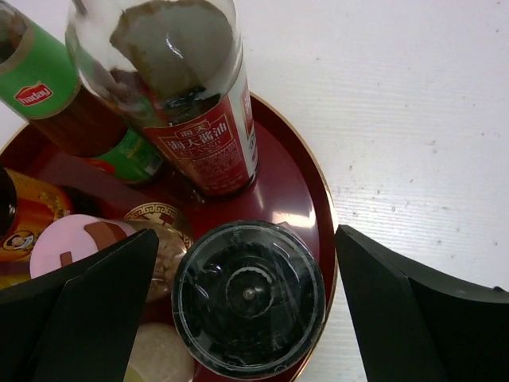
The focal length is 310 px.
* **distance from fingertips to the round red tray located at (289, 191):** 125 millimetres
